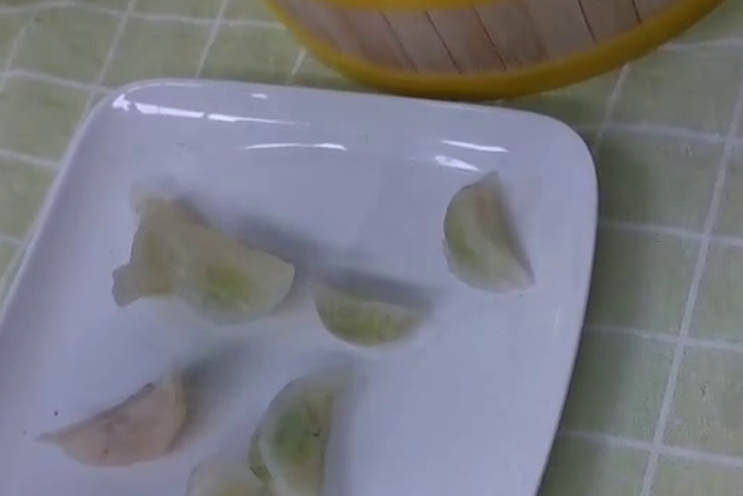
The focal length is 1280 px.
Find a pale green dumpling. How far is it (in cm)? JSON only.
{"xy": [488, 267], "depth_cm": 45.8}
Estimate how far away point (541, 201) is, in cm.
45.9
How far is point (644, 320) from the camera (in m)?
0.439
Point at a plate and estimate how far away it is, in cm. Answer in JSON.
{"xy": [326, 170], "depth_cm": 50.6}
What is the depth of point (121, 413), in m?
0.471
